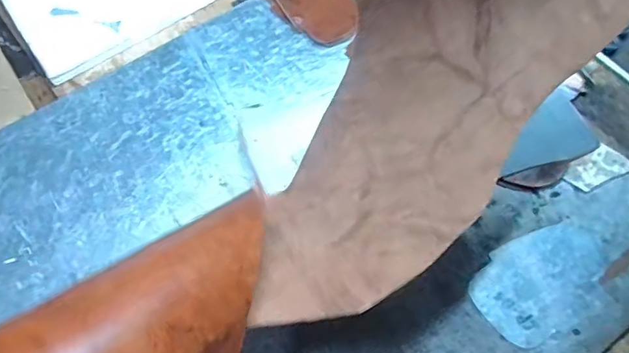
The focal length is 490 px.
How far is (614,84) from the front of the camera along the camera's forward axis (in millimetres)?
705

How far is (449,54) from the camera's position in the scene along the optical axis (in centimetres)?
49.4

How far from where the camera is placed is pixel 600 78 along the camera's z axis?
2.323ft

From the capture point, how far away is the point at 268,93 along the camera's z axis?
2.147 ft

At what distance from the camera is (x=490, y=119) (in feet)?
1.610

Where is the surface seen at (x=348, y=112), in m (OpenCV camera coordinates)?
(0.037, -0.071, 0.535)

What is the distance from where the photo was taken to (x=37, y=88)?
2.244 feet

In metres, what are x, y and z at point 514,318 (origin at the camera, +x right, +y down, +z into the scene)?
(0.215, 0.153, 0.550)

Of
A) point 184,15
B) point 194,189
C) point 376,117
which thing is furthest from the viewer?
point 184,15

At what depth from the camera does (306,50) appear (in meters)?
0.686

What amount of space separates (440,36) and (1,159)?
552 mm

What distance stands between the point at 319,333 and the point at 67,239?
0.312 meters

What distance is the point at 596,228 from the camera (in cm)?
59.1

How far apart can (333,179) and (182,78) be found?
0.265 m

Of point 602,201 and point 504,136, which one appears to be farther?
point 602,201

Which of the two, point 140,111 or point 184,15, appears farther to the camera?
point 184,15

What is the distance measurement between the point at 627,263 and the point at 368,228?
0.303 metres

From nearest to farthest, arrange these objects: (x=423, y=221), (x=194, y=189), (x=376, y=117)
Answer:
1. (x=423, y=221)
2. (x=376, y=117)
3. (x=194, y=189)

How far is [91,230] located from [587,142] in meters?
0.616

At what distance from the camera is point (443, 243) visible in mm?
456

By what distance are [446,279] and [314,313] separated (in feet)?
0.690

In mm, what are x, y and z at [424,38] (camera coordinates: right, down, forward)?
(108, -137, 482)
